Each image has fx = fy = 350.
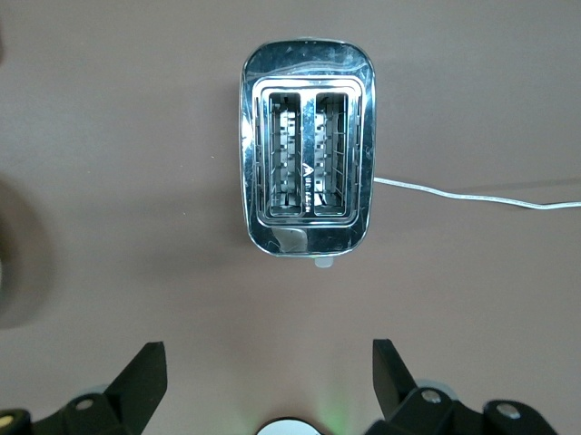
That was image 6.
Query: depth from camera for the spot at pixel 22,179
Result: Estimated at 58.1 centimeters.
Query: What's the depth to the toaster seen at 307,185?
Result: Approximately 41.3 centimeters.
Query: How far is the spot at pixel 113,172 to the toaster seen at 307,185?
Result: Close to 35.9 centimeters.
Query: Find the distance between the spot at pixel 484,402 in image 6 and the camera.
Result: 68.7 centimeters or so.
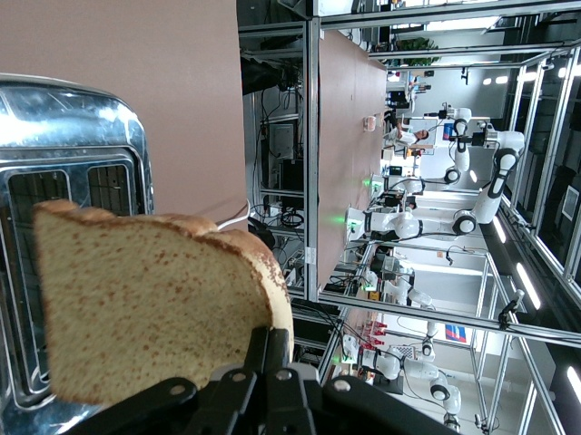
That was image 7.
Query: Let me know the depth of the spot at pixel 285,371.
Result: The spot at pixel 285,371 sits about 11.8 centimeters away.
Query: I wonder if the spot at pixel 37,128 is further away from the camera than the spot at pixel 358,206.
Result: no
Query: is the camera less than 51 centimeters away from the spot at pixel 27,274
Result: yes
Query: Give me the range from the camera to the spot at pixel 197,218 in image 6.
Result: Looks like 59.8 centimeters.
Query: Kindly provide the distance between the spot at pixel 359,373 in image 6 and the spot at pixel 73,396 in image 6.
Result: About 55.3 centimeters apart.
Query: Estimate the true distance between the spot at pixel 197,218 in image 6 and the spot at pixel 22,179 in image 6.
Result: Just about 29.7 centimeters.
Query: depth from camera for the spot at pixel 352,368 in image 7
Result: About 245.1 centimeters from the camera.
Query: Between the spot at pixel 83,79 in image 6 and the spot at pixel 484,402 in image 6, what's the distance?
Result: Estimated: 92.8 centimeters.
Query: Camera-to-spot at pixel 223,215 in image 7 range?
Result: I'd say 75.9 centimeters.
